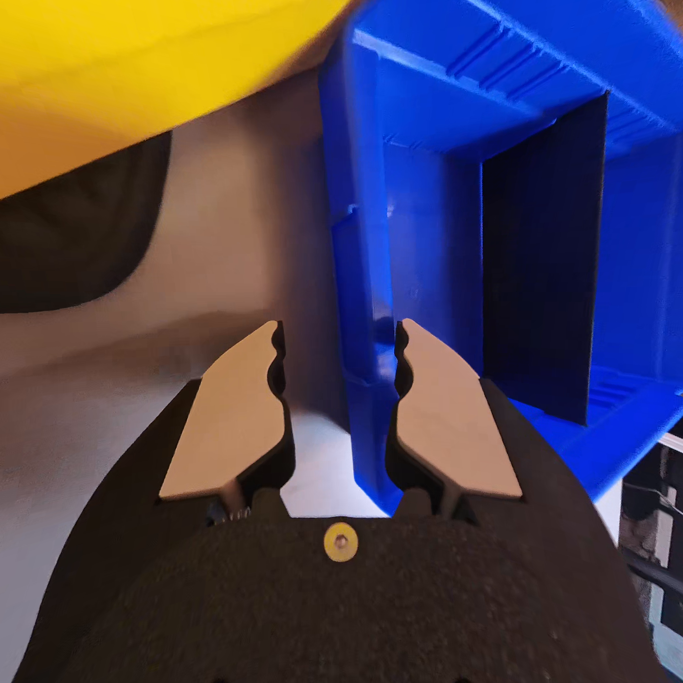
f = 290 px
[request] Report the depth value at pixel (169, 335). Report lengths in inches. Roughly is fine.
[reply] 5in
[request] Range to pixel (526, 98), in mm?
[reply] 153mm
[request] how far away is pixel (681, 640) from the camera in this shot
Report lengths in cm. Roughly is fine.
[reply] 361cm
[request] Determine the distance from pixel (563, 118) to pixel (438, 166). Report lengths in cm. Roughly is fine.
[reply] 7cm
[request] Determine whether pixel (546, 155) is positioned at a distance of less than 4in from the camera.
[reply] no
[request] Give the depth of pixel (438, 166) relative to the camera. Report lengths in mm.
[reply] 197mm
